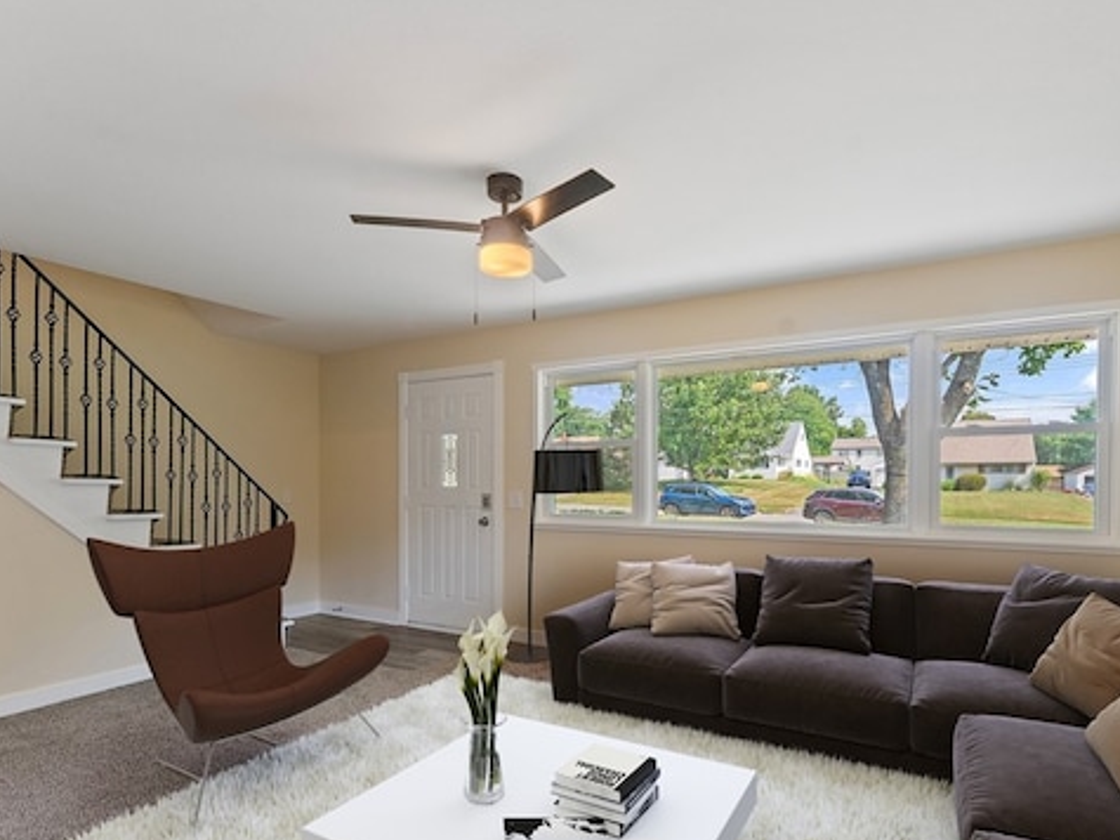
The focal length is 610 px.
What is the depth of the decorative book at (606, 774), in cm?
177.0
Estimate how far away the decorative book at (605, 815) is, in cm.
172.5
